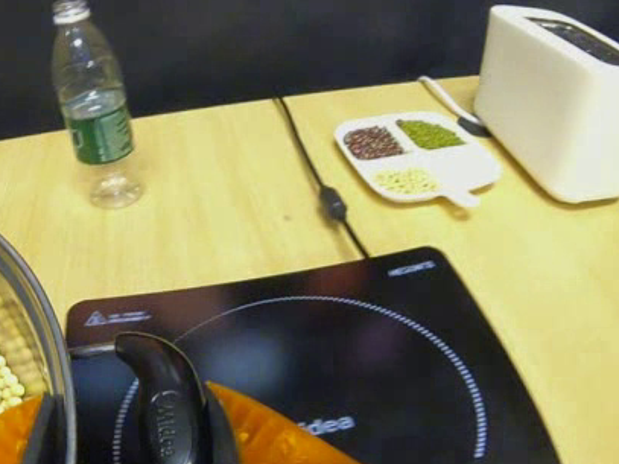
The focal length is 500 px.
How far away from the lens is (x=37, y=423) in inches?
4.07

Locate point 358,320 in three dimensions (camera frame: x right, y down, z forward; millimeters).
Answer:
(34, 62, 306)

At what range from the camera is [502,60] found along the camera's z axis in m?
0.495

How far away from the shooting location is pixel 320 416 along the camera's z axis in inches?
9.93

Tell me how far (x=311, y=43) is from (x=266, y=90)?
107 millimetres

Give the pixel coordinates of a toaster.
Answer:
(568, 101)

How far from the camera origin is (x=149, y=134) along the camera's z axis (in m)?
0.581

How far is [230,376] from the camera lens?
10.60 inches

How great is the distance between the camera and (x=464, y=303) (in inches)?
12.40

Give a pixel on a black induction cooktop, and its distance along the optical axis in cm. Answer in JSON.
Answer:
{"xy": [358, 382], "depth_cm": 27.0}

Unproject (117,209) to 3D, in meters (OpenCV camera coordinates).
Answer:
(-0.192, -0.025, 0.462)

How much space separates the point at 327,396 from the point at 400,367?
0.047m

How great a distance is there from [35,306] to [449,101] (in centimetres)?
59.7

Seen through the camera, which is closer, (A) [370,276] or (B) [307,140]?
(A) [370,276]

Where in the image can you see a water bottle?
[98, 104]

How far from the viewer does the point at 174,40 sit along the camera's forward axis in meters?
0.606

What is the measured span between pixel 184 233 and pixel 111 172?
100mm

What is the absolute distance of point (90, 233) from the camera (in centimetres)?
43.3

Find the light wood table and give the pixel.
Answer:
(601, 353)

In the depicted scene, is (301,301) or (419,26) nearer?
(301,301)

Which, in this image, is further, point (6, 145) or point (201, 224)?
point (6, 145)
